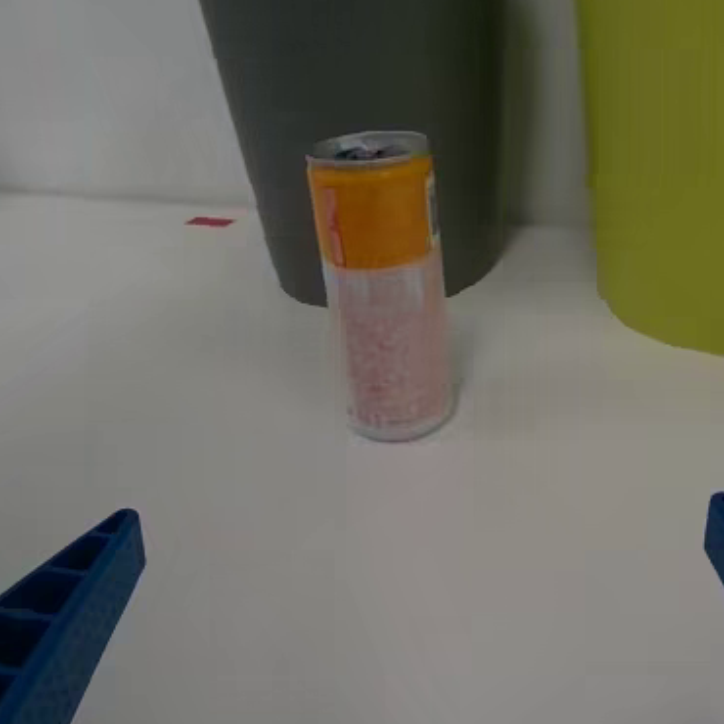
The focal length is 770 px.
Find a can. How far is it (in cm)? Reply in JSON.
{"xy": [374, 214], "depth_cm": 30.5}
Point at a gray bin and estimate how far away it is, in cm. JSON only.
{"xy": [296, 32], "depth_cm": 39.6}
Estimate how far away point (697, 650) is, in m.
0.240
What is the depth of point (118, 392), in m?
0.419
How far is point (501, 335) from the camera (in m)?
0.439
